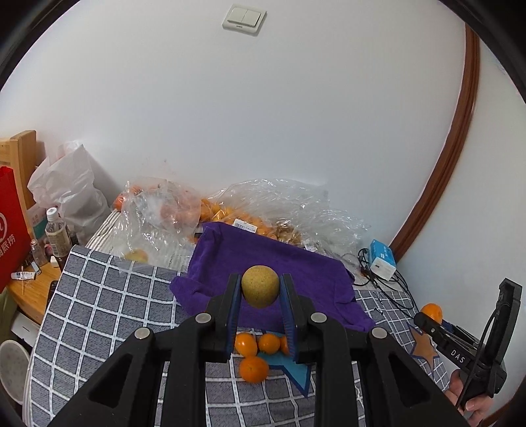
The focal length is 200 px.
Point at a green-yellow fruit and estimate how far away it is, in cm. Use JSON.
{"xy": [260, 280], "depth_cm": 11.2}
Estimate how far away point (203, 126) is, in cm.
44.1
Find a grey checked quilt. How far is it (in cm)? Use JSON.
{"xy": [105, 295], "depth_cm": 22.9}
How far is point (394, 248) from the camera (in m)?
0.693
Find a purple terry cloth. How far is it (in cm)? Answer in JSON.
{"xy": [225, 249], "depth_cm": 41.9}
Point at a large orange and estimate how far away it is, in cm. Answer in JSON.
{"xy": [252, 368], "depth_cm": 21.5}
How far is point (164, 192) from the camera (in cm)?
38.2
